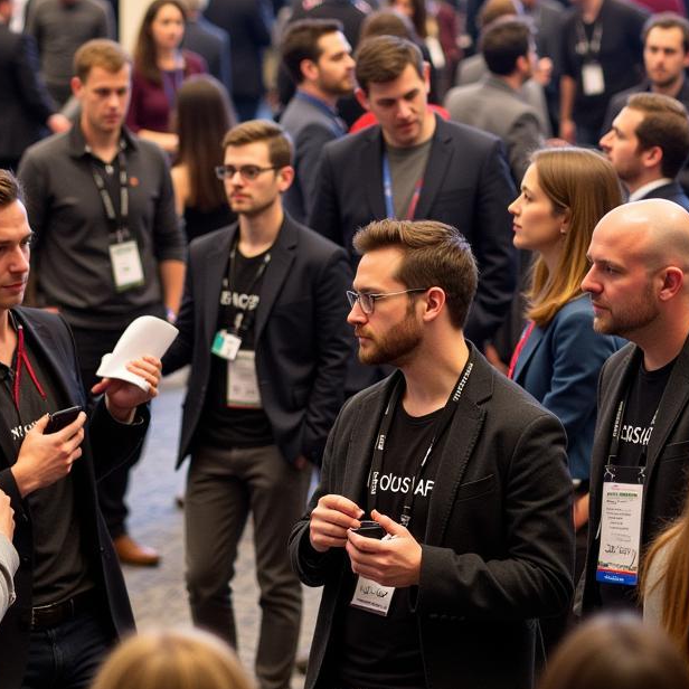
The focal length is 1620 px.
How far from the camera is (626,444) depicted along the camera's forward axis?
9.90 ft

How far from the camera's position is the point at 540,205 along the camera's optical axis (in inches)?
146

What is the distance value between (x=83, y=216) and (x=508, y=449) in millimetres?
2938

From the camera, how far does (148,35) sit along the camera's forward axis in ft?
24.4

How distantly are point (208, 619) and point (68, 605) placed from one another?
1648 millimetres

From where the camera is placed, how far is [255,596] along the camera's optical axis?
5.78 m

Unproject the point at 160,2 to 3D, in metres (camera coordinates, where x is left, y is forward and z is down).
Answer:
(0.84, 7.40, -1.55)

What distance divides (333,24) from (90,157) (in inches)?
53.0

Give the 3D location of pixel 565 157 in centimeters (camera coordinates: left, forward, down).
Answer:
(-50, 374, -43)

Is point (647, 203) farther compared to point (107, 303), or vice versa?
point (107, 303)

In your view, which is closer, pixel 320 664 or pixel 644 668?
pixel 644 668

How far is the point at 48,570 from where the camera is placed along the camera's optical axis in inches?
118

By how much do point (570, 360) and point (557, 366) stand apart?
0.04 metres

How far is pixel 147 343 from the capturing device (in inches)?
125

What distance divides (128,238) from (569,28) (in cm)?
472

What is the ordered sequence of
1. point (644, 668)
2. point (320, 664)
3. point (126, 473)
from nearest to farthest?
point (644, 668)
point (320, 664)
point (126, 473)

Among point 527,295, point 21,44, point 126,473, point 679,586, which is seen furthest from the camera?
point 21,44

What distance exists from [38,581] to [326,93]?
138 inches

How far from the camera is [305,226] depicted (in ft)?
16.8

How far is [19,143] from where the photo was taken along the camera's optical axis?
8817 mm

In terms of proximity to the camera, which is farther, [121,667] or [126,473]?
[126,473]

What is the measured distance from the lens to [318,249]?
178 inches

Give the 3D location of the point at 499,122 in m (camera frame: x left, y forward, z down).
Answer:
(-0.59, 6.25, -0.85)
